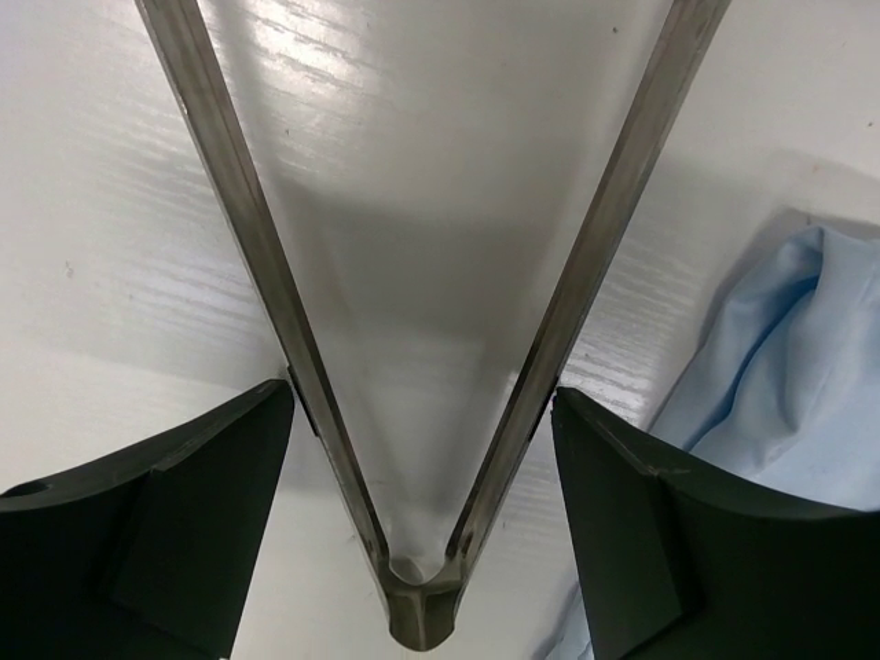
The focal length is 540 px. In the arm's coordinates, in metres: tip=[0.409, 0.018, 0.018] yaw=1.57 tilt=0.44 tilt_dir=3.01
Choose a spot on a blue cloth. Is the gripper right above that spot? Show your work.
Blue cloth: pixel (796, 359)
Spot straight below the gripper: (417, 390)
Offset right in the image ≈ 0.089 m
Offset up in the image ≈ 0.020 m
Image right, in the arm's axes = (cos(yaw), sin(yaw)) = (cos(1.57), sin(1.57)) = (0.001, 1.000)
Image up, in the arm's axes = (-sin(yaw), cos(yaw)) = (-1.000, 0.001)
Move = offset right × image right + offset up × image up = 0.089 × (0.001, 1.000) + 0.020 × (-1.000, 0.001) = (-0.020, 0.089) m
Goal = tip + move = (0.409, 0.018) + (-0.020, 0.089) = (0.389, 0.107) m
Distance to move = √((-0.020)² + 0.089²) = 0.091 m
Lined up (within 0.02 m)? 0.091 ≥ 0.02, so no
